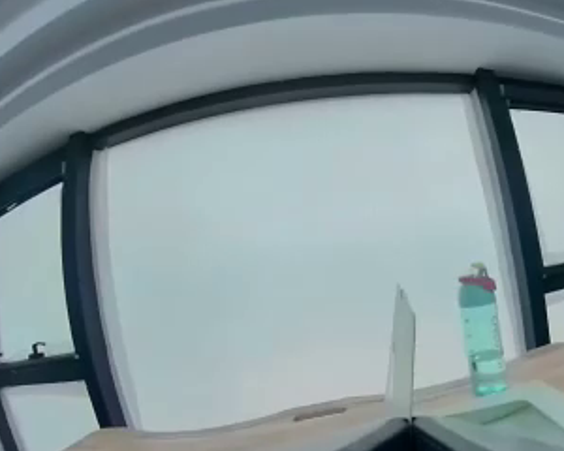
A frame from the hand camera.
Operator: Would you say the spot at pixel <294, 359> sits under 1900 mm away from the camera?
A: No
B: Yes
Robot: B: Yes
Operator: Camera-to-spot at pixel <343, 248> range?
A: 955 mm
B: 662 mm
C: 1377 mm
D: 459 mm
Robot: A: 955 mm
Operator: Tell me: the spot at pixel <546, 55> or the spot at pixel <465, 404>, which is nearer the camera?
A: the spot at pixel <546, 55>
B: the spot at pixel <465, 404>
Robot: B: the spot at pixel <465, 404>
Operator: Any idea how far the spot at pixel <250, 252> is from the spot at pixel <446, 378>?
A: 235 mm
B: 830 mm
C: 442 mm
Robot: B: 830 mm
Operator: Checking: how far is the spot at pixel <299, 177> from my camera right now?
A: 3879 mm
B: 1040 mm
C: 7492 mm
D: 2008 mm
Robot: B: 1040 mm
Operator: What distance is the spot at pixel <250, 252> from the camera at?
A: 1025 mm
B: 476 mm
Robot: A: 1025 mm
